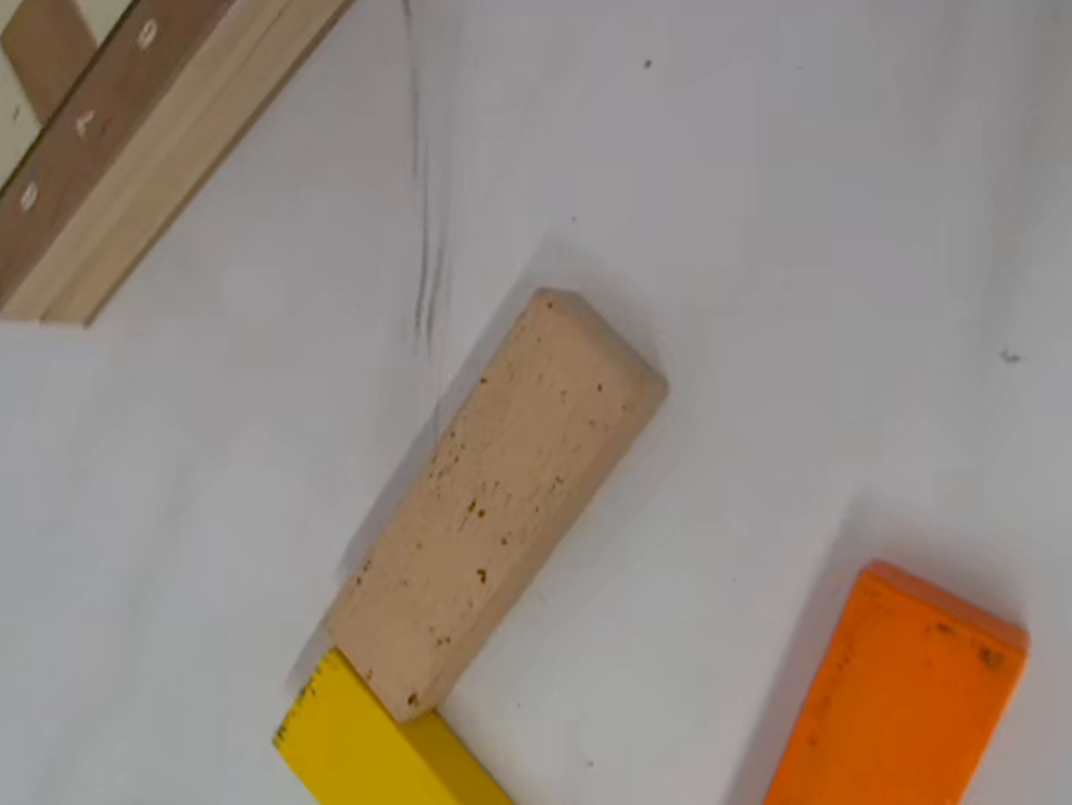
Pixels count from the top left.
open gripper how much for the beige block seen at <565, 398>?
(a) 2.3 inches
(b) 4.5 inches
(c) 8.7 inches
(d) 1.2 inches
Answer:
d
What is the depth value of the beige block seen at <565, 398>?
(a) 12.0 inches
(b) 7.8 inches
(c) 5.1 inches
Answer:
b
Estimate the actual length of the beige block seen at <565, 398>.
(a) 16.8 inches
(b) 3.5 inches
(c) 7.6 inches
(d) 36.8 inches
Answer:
b
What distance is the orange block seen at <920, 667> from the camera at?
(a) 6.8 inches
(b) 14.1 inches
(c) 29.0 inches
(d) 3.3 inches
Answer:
a
